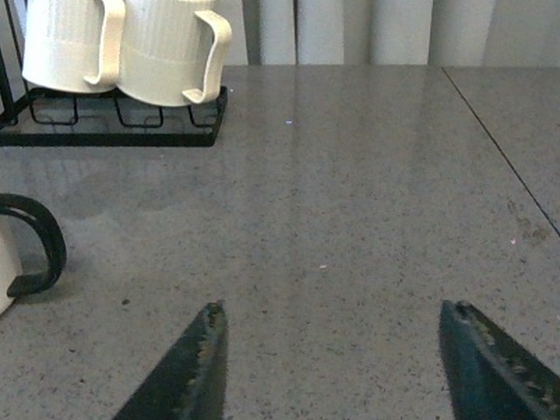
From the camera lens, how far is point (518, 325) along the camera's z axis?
12.75 inches

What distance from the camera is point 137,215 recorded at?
1.383ft

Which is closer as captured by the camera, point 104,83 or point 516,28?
point 104,83

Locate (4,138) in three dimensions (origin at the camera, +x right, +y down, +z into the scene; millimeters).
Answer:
(-266, -69, 528)

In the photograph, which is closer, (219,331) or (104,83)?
(219,331)

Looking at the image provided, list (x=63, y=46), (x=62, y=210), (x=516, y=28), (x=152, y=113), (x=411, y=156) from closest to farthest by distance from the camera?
(x=62, y=210) → (x=63, y=46) → (x=411, y=156) → (x=152, y=113) → (x=516, y=28)

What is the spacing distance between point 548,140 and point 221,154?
12.39 inches

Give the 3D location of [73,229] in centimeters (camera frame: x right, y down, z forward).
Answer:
(-15.2, 1.4, 40.6)

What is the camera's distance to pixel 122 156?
51.0cm

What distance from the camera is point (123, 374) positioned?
0.960ft

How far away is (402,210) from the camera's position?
431 millimetres

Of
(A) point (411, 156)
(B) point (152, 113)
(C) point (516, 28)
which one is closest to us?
(A) point (411, 156)

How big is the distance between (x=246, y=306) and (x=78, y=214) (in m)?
0.17

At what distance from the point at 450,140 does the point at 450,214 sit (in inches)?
5.46

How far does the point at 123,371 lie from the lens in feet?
0.97

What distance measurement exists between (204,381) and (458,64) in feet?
2.48

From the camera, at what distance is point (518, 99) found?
0.63 meters

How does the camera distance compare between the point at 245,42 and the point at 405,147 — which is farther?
the point at 245,42

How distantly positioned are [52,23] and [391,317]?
1.172ft

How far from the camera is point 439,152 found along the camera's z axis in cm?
51.5

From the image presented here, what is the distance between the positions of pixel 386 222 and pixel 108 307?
0.20 metres

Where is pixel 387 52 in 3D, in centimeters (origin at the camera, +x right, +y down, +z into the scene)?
(14.5, -21.3, 74.5)

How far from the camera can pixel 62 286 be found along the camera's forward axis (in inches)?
13.82
